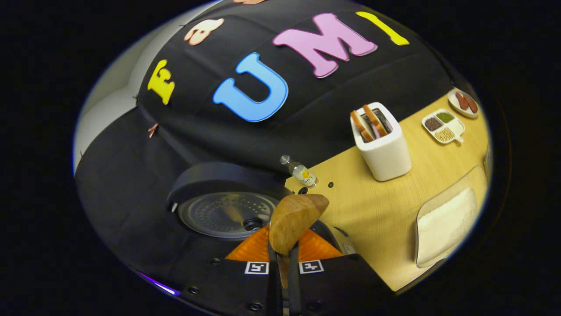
(1) Can you tell how far pixel column 268, row 246 is from the camera? [cm] Answer in a sentence.
Solution: The estimated depth of pixel column 268, row 246 from the camera is 8.4 centimetres.
(2) Where in the image do you see a small bottle, and how far from the camera (in cm)?
Solution: column 300, row 172, 54.9 centimetres
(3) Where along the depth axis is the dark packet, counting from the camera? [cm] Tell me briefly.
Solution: I can't spot any dark packet.
